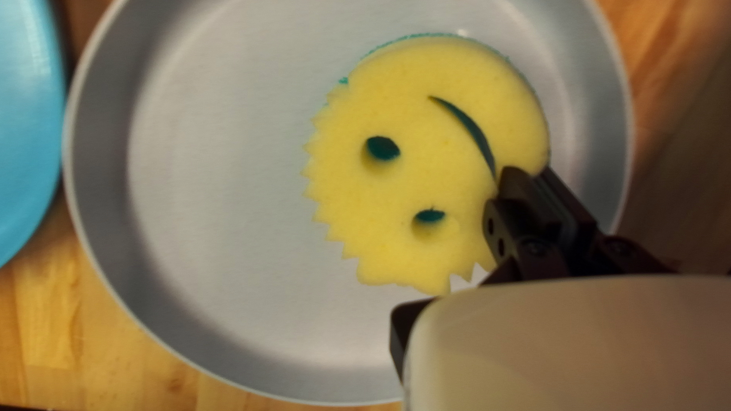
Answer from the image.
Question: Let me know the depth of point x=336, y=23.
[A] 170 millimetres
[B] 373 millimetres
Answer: A

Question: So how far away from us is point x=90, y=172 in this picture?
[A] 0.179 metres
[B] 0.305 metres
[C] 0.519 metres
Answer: A

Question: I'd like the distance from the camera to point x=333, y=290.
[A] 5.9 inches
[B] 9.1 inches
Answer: B

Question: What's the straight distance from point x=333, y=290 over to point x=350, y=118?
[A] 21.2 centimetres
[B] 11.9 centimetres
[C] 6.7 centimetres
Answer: B

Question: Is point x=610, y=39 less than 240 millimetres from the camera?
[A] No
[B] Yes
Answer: B

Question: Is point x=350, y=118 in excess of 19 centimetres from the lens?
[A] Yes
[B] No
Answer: B

